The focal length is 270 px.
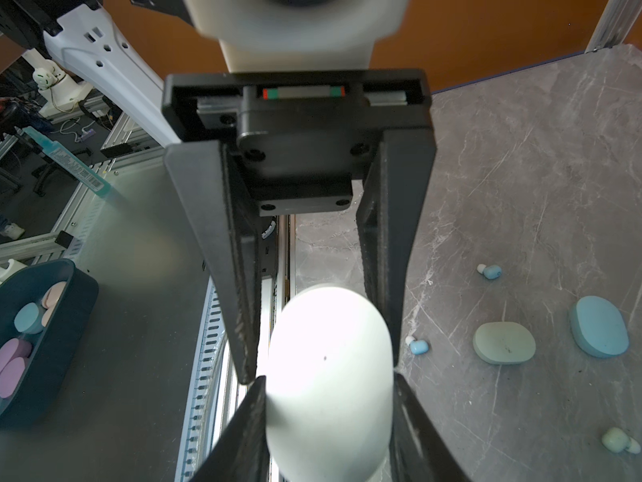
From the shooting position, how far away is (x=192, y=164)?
0.090 m

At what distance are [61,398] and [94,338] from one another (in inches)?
3.27

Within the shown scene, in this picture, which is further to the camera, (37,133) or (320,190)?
(37,133)

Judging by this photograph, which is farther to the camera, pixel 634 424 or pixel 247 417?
pixel 634 424

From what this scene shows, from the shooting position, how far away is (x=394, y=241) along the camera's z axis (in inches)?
3.77

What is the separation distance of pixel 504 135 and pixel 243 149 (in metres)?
0.535

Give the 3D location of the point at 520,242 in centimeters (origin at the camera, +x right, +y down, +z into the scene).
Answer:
(28.0, 0.2, 36.8)

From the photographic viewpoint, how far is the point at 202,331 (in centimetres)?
42.4

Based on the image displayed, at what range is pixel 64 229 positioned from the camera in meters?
0.646

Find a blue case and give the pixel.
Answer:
[599, 326]

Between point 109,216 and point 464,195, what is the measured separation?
29.29 inches

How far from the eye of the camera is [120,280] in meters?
0.521

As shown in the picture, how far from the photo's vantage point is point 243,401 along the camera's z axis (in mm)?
81

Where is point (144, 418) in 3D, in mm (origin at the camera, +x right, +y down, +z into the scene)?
(-237, 224, 381)

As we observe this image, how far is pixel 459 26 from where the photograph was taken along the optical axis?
531 mm

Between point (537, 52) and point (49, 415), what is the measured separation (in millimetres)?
1107

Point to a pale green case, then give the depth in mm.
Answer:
[502, 342], 293 mm

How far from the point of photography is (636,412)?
0.846 ft

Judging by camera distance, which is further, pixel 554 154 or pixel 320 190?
pixel 554 154
